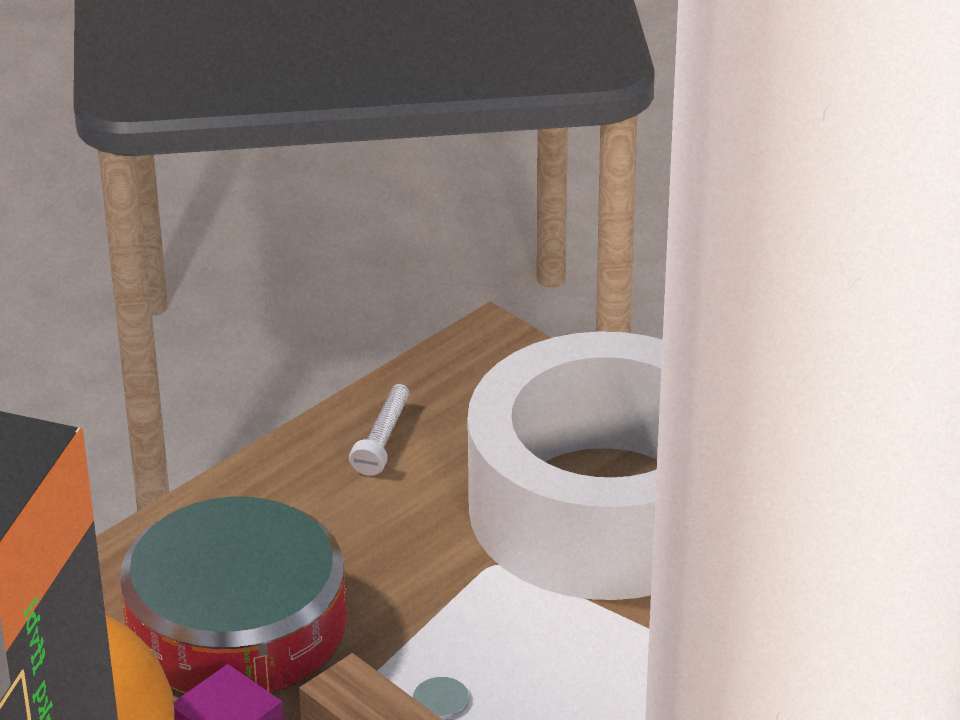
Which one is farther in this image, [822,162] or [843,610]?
[843,610]

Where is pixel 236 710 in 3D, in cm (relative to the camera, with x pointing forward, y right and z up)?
(102.2, -8.8, -12.6)

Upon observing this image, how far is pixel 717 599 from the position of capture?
0.596 m

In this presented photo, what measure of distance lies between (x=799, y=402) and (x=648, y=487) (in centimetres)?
53.0

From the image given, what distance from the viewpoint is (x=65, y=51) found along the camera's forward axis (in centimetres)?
305.2

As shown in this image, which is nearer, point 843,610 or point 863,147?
point 863,147

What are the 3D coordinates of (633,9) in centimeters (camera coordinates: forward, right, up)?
(222.2, 12.0, 27.5)

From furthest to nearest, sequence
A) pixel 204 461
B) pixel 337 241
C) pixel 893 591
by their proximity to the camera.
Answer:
1. pixel 337 241
2. pixel 204 461
3. pixel 893 591

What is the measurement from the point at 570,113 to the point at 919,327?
1.584m

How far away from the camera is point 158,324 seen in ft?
8.738

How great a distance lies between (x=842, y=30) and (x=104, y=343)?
2.165 metres

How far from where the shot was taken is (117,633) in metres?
0.996

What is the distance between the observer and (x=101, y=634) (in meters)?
0.780

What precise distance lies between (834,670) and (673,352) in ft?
0.249

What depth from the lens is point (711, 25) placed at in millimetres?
533

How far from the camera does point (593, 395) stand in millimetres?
1165

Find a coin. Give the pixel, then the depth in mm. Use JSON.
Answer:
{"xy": [443, 696], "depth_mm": 1065}

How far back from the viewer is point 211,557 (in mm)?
1079

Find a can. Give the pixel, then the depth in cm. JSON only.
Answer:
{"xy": [236, 592], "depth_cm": 106.3}
